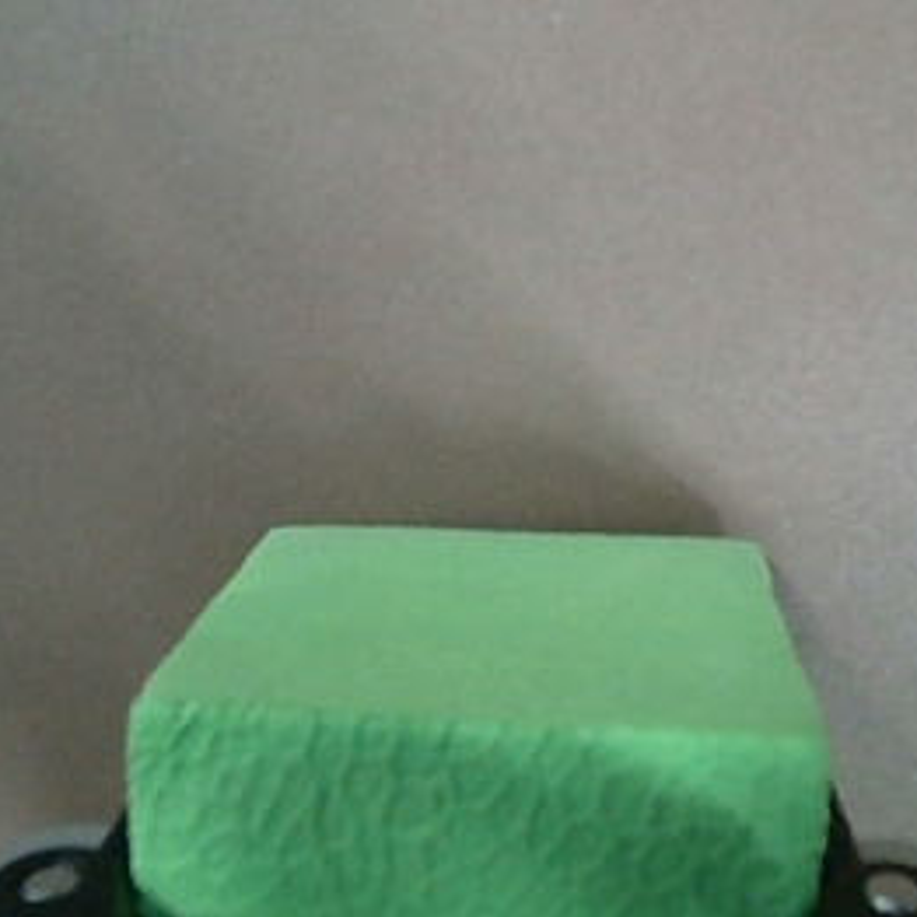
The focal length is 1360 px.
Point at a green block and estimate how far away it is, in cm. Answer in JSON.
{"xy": [481, 792], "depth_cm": 11.4}
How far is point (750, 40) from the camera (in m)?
0.167
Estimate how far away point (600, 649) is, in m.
0.130
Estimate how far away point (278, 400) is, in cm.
16.7
